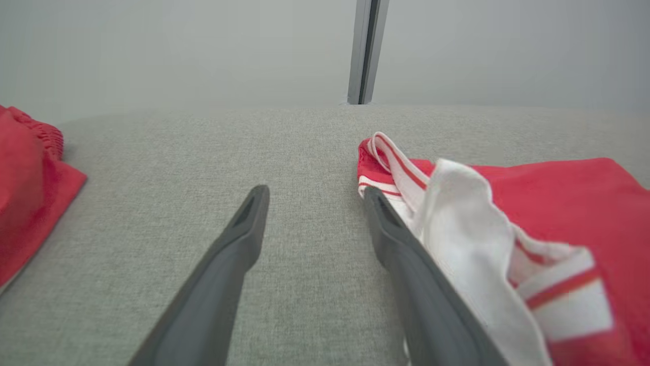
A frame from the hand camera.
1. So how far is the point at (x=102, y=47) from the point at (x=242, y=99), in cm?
The distance is about 31.5 centimeters.
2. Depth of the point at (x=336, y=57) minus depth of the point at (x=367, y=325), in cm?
43.8 centimeters.
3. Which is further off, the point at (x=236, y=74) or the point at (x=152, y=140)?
The point at (x=236, y=74), by depth.
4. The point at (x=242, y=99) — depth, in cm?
61.6 centimeters.
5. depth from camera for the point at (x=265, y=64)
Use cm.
Around 56.7 centimeters.
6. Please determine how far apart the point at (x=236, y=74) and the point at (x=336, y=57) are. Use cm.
Approximately 23.7 centimeters.
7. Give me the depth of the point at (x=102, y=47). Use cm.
Around 52.3 centimeters.
